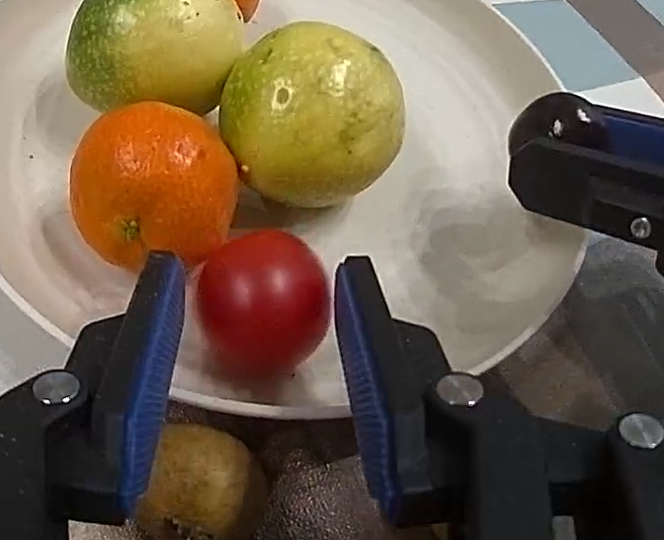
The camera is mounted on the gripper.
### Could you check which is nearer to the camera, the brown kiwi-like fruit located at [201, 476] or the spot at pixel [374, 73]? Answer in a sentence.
Of the brown kiwi-like fruit located at [201, 476] and the spot at pixel [374, 73], the camera is closer to the brown kiwi-like fruit located at [201, 476].

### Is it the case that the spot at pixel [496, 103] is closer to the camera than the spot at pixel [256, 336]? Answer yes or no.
No.

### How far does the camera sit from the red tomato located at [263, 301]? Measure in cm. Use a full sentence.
The distance between the camera and the red tomato located at [263, 301] comes out to 13.9cm.

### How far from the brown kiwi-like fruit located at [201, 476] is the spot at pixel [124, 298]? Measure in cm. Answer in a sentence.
In the real scene, the spot at pixel [124, 298] and the brown kiwi-like fruit located at [201, 476] are separated by 6.6cm, point to point.

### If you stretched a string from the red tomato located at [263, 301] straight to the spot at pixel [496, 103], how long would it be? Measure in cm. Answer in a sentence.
As the crow flies, the red tomato located at [263, 301] to the spot at pixel [496, 103] is 15.1cm.

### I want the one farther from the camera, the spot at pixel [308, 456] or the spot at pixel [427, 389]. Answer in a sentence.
Depth comparison of the spot at pixel [308, 456] and the spot at pixel [427, 389]: the farther is the spot at pixel [308, 456].

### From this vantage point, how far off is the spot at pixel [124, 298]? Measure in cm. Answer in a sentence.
The spot at pixel [124, 298] appears at a camera distance of 17.2cm.

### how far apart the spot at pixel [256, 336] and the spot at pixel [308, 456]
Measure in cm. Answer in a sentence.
The Euclidean distance from the spot at pixel [256, 336] to the spot at pixel [308, 456] measures 4.6cm.

